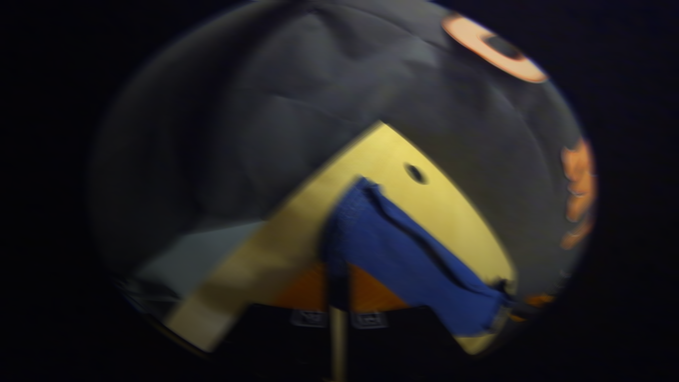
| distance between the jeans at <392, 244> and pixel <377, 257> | 3 centimeters |
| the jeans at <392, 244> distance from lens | 20 centimeters |
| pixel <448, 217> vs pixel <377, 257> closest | Pixel <377, 257> |
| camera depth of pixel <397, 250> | 20 centimeters |
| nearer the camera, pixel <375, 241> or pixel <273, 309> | Pixel <273, 309> |
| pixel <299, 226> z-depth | 18 centimeters |
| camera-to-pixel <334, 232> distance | 18 centimeters |
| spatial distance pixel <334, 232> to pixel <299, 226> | 4 centimeters |
